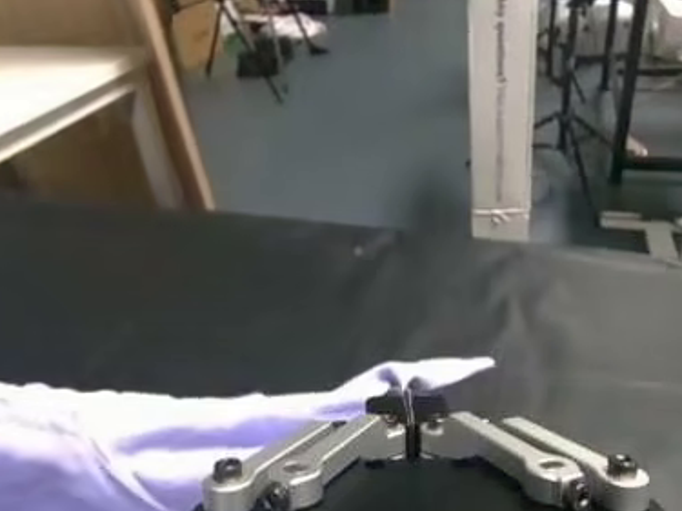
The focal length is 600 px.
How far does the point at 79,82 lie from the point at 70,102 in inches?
2.43

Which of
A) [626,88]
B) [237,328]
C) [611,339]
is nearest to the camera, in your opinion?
[611,339]

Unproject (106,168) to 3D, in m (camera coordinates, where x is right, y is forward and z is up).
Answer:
(-0.540, 1.418, 0.202)

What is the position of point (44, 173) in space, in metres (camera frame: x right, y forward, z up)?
(-0.713, 1.485, 0.197)

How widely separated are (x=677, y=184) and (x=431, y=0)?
11.108 feet

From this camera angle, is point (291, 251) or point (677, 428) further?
point (291, 251)

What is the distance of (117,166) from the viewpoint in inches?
55.15

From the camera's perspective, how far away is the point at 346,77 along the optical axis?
351.5 cm

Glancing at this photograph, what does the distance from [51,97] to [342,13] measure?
166.67 inches

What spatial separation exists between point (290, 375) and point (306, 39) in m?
3.905

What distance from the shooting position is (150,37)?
3.546 ft

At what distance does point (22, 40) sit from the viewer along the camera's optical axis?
1555 mm

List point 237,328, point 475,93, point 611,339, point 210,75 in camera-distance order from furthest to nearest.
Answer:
point 210,75, point 475,93, point 237,328, point 611,339

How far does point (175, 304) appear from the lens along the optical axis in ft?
1.543

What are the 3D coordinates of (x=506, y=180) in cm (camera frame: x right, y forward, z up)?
(31.7, 112.5, 14.2)

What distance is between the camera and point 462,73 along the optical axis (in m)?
3.341

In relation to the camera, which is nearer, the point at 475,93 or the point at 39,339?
the point at 39,339

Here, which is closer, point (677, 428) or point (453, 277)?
point (677, 428)

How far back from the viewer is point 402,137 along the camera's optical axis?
2736mm

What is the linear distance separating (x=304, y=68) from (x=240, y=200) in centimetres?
166.0

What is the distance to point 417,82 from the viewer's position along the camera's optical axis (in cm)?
331.6

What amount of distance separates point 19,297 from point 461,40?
12.512ft

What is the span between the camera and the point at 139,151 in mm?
1291
